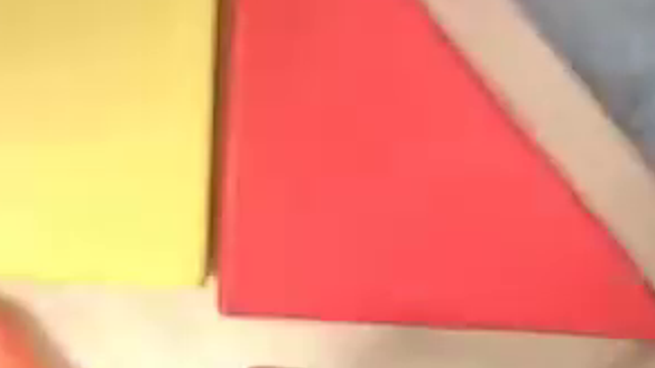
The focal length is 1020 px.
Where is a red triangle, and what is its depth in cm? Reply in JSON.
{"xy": [389, 196], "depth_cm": 14.2}
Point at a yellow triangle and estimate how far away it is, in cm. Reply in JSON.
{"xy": [34, 144], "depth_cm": 13.7}
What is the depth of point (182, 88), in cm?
13.6
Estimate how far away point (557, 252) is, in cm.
14.6
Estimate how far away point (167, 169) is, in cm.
13.8
